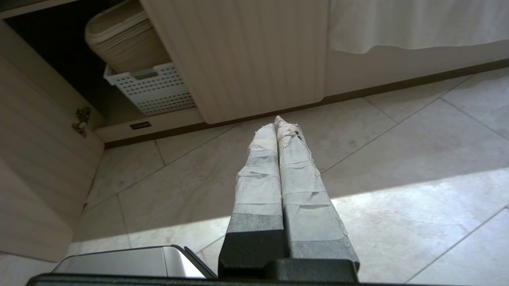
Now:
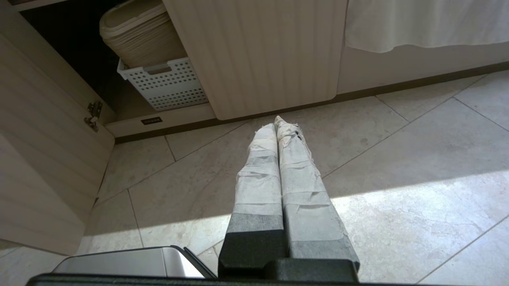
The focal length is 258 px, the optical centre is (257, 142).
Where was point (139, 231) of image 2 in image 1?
[128, 236]
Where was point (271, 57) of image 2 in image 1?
[256, 61]
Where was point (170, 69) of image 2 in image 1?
[157, 74]
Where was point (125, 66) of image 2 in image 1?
[112, 72]
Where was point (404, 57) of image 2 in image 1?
[390, 58]
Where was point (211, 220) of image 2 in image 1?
[199, 224]
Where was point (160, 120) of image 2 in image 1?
[148, 124]
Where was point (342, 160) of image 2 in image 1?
[330, 162]
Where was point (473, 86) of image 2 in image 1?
[460, 86]
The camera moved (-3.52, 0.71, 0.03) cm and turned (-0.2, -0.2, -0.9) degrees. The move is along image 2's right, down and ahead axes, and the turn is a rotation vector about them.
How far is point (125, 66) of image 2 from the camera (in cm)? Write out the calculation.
In image 1: (112, 72)
Lens distortion: small
Without the rotation = (112, 72) rotated by (0.2, 0.2, 0.9) degrees = (114, 69)
Shift in x = 114 - 125 = -11 px
Pixels from centre = 114 - 257 = -143 px
Depth = (focal length × move right - pixels from centre × move ahead) / shift = (258 × (-3.52) - (-143) × 0.03) / (-11) = (-908.16 - (-4.29)) / (-11) = -903.87 / (-11) = 82.2 cm
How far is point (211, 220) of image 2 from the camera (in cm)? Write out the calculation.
In image 1: (199, 224)
Lens distortion: small
Without the rotation = (199, 224) rotated by (0.2, 0.2, 0.9) degrees = (199, 222)
Shift in x = 199 - 211 = -12 px
Pixels from centre = 199 - 257 = -58 px
Depth = (focal length × move right - pixels from centre × move ahead) / shift = (258 × (-3.52) - (-58) × 0.03) / (-12) = (-908.16 - (-1.74)) / (-12) = -906.42 / (-12) = 75.5 cm
